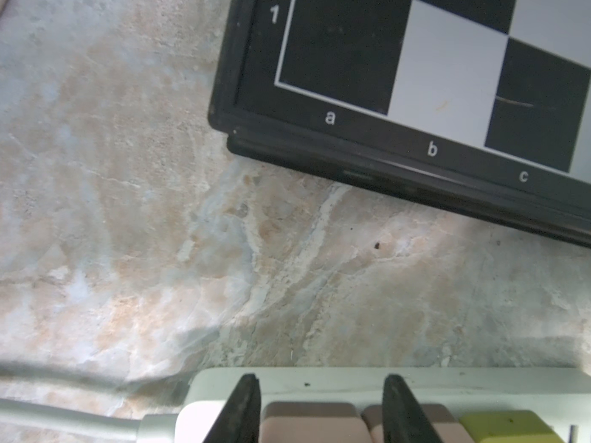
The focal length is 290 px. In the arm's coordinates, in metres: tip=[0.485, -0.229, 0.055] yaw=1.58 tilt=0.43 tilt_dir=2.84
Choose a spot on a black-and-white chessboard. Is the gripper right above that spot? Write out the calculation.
Black-and-white chessboard: at (489, 57)
Spot straight below the gripper: (306, 332)
Error right in the picture ≈ 0.063 m
Error up in the picture ≈ 0.106 m
Picture right, in the arm's axes = (cos(yaw), sin(yaw)) = (cos(1.58), sin(1.58)) = (-0.009, 1.000)
Picture up, in the arm's axes = (-sin(yaw), cos(yaw)) = (-1.000, -0.009)
Move = error right * picture right + error up * picture up = 0.063 * (-0.009, 1.000) + 0.106 * (-1.000, -0.009) = (-0.107, 0.062) m
New position = tip + move = (0.485, -0.229) + (-0.107, 0.062) = (0.378, -0.167) m
Distance to move = sqrt((-0.107)^2 + 0.062^2) = 0.124 m
Lined up (within 0.02 m)? 0.124 >= 0.02, so no
